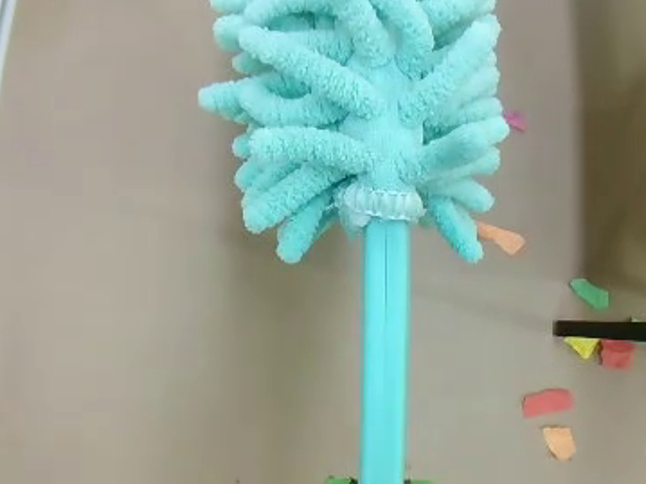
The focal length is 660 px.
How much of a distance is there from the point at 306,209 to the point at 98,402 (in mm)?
317

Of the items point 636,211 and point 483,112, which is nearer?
point 483,112

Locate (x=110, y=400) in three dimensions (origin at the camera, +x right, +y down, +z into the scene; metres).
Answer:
(-0.138, 0.100, 0.402)

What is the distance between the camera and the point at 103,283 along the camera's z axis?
1.350 ft

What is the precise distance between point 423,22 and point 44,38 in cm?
38.8

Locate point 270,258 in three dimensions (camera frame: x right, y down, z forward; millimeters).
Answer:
(-33, 10, 412)

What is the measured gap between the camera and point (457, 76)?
13.2 centimetres

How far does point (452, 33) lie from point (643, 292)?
1.108 ft

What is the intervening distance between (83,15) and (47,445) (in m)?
0.30

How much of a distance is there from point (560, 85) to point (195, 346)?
11.78 inches

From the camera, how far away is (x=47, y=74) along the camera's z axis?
429 millimetres

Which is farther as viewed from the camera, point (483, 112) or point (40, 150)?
point (40, 150)

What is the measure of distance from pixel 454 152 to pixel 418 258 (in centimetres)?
28.1

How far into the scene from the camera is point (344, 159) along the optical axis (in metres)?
0.13

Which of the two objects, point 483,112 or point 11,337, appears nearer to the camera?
point 483,112

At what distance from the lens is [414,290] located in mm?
408

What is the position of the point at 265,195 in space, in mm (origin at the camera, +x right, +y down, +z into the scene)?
(-12, -10, 139)

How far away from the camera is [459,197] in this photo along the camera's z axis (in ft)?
0.46

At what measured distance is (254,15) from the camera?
139mm

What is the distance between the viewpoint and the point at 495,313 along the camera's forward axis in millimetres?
406

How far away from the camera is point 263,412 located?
400 millimetres
